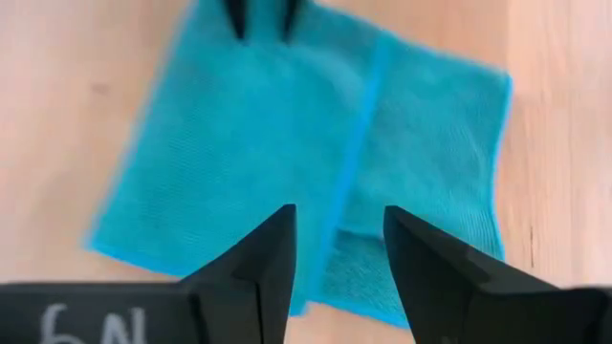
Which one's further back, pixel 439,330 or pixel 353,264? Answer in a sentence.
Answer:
Pixel 353,264, it's more distant.
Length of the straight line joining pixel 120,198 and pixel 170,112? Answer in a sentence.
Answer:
They're about 0.051m apart.
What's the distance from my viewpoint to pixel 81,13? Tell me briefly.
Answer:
0.165m, roughly.
